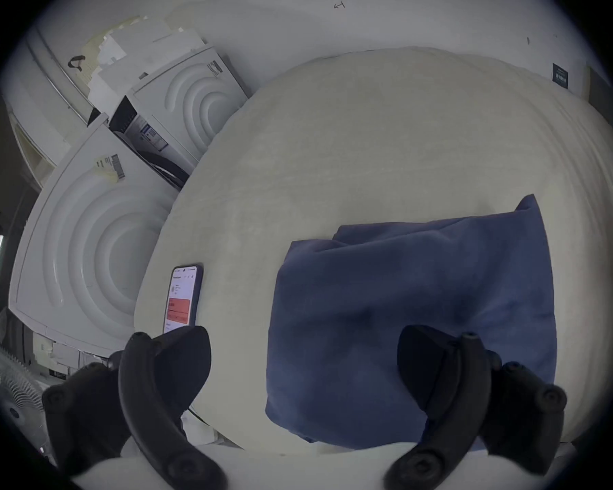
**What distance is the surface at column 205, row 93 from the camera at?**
554 mm

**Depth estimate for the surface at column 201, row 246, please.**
286 mm

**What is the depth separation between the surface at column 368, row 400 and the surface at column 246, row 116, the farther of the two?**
354 mm

